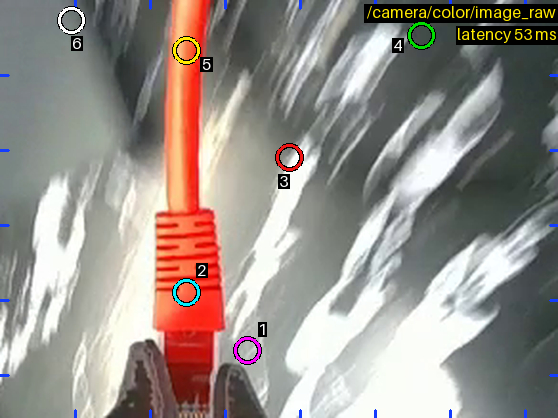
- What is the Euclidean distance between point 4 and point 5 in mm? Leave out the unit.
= 165
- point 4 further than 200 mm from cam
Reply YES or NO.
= YES
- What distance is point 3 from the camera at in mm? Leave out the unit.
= 295
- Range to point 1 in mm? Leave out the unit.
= 305
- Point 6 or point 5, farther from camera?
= point 6
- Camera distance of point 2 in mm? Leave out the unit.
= 135
